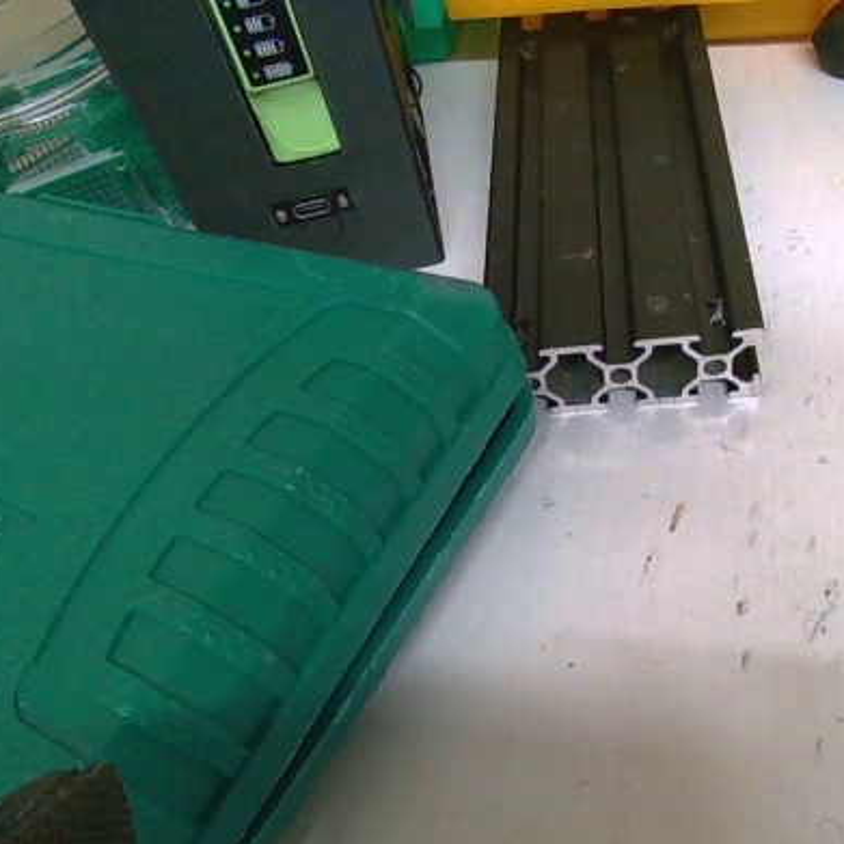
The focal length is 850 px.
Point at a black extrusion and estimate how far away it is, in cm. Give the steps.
Pixel: (620, 264)
Endpoints: (490, 215), (736, 199)
Size in pixels = √((736 - 490)² + (215 - 199)²) = 247 px
Real size ≈ 5.9 cm
Distance = focal length · real size / size in pixels = 850 · 5.9 / 247 = 20.3 cm
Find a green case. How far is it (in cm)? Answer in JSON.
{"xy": [154, 480], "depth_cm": 13.5}
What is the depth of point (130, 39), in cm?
17.4
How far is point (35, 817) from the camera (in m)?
0.08
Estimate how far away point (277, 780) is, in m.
0.13
